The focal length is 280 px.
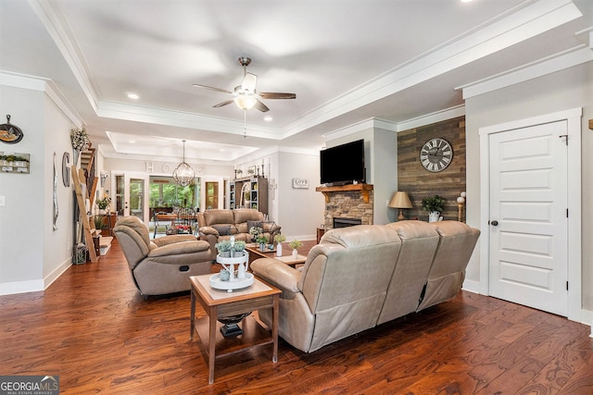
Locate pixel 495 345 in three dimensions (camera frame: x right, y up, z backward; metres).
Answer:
(1.64, -1.22, -2.34)

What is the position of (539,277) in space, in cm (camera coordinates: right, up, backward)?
(266, -88, -311)

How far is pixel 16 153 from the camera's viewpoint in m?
3.47

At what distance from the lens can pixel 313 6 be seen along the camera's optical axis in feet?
8.43

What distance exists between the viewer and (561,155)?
116 inches

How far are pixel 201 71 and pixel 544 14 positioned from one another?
3.72 meters

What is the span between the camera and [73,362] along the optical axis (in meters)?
2.06

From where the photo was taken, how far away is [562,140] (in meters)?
2.92

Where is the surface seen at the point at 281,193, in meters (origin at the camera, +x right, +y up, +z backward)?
(-0.42, 0.10, -7.85)

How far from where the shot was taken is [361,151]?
5.26 m

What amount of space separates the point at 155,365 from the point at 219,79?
3.56 metres

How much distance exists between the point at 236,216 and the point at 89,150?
10.8 feet

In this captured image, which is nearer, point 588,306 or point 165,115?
point 588,306

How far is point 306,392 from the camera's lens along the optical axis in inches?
69.0

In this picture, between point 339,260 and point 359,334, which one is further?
point 359,334

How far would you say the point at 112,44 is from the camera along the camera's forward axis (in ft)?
10.5

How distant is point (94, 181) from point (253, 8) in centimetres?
536

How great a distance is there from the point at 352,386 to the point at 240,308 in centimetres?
87

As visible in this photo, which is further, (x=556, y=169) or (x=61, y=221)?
(x=61, y=221)

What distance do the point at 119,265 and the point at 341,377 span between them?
176 inches

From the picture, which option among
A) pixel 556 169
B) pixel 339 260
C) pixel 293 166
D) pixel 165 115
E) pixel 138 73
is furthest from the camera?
pixel 293 166

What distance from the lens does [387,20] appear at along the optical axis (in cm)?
278

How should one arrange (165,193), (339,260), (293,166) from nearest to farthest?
(339,260)
(293,166)
(165,193)
